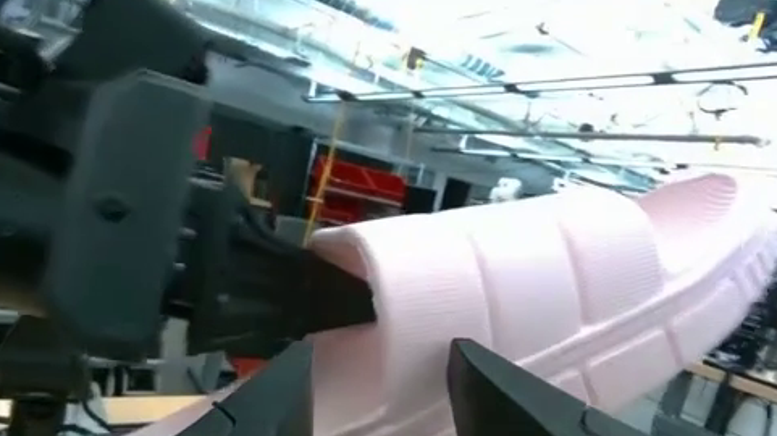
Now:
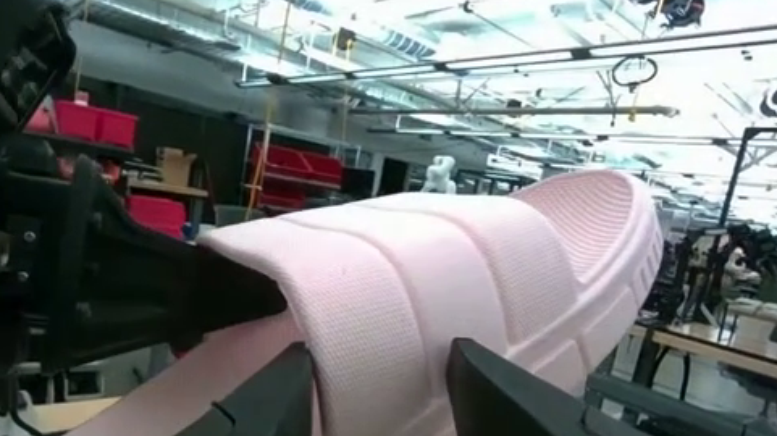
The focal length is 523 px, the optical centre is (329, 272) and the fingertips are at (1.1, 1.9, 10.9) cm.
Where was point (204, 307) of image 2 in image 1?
[311, 306]
